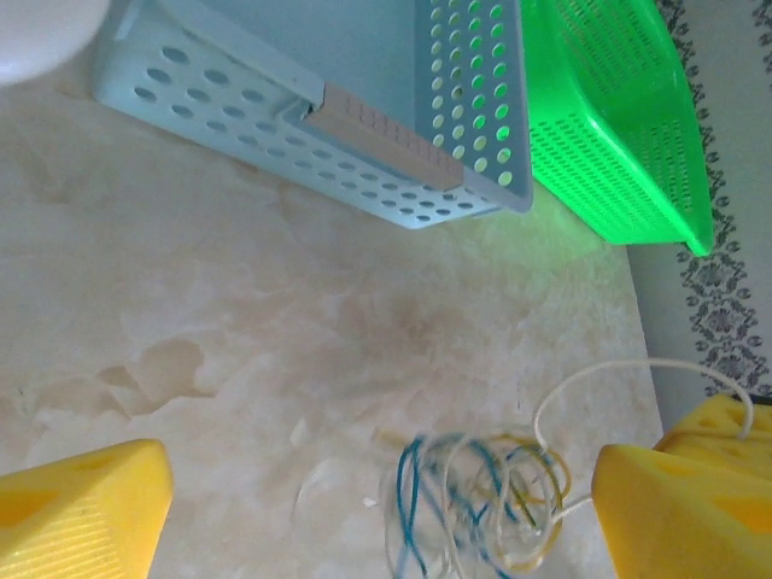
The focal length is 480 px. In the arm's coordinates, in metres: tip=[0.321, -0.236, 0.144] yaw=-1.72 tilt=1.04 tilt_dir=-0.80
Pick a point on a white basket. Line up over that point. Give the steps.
White basket: pixel (232, 75)
Where the gripper would land: (142, 451)
Error right in the image ~ -0.014 m (measured in the arm's xy plane; from this camera angle, the point appears right of the landing spot)
Error up in the image ~ 0.124 m
Image right, in the arm's axes = (cos(yaw), sin(yaw)) = (cos(-1.72), sin(-1.72)) = (-0.149, -0.989)
Image up, in the arm's axes = (-sin(yaw), cos(yaw)) = (0.989, -0.149)
Move = error right * image right + error up * image up = -0.014 * (-0.149, -0.989) + 0.124 * (0.989, -0.149) = (0.125, -0.005) m
Goal = tip + move = (0.321, -0.236) + (0.125, -0.005) = (0.446, -0.241) m
Distance to move = sqrt(0.125**2 + (-0.005)**2) = 0.125 m
Lined up already (within 0.02 m)? 0.125 >= 0.02, so no
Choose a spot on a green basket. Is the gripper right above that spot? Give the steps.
Green basket: pixel (612, 177)
Where the gripper would land: (142, 451)
Error right in the image ~ 0.319 m
Error up in the image ~ 0.220 m
Image right, in the arm's axes = (cos(yaw), sin(yaw)) = (cos(-1.72), sin(-1.72)) = (-0.149, -0.989)
Image up, in the arm's axes = (-sin(yaw), cos(yaw)) = (0.989, -0.149)
Move = error right * image right + error up * image up = 0.319 * (-0.149, -0.989) + 0.220 * (0.989, -0.149) = (0.170, -0.348) m
Goal = tip + move = (0.321, -0.236) + (0.170, -0.348) = (0.491, -0.584) m
Distance to move = sqrt(0.170**2 + (-0.348)**2) = 0.387 m
Lined up (within 0.02 m)? 0.387 >= 0.02, so no
